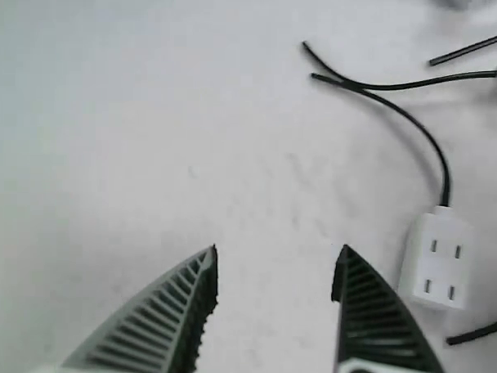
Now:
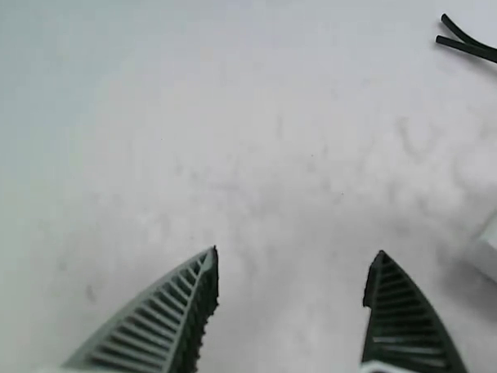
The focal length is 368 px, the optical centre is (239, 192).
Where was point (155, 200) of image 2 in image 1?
[102, 275]
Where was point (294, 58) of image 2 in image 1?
[183, 97]
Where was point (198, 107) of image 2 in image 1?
[109, 169]
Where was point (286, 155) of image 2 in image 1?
[201, 203]
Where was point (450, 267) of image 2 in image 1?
hidden
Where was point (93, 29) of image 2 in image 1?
out of view
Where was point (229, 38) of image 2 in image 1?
[115, 81]
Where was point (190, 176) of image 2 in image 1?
[125, 244]
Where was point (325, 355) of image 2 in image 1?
[270, 367]
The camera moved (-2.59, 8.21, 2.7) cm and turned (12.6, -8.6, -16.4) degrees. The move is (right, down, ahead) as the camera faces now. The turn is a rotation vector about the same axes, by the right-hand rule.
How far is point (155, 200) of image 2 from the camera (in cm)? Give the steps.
Match in image 1: (102, 275)
Lens distortion: small
Corrected for the turn = (102, 275) rotated by (-12.6, 8.6, 16.4) degrees = (126, 322)
Parallax in y = 322 - 200 = 122 px
Pixels from centre = 322 - 192 = 130 px
Depth = (focal length * move down - pixels from centre * move ahead) / parallax = (368 * 8.21 - 130 * 2.7) / 122 = (3021.28 - 351) / 122 = 2670.28 / 122 = 21.9 cm
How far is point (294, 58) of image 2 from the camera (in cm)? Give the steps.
Match in image 1: (183, 97)
Lens distortion: small
Corrected for the turn = (183, 97) rotated by (-12.6, 8.6, 16.4) degrees = (256, 176)
Parallax in y = 176 - 58 = 118 px
Pixels from centre = 176 - 192 = -16 px
Depth = (focal length * move down - pixels from centre * move ahead) / parallax = (368 * 8.21 - (-16) * 2.7) / 118 = (3021.28 - (-43.2)) / 118 = 3064.48 / 118 = 26.0 cm
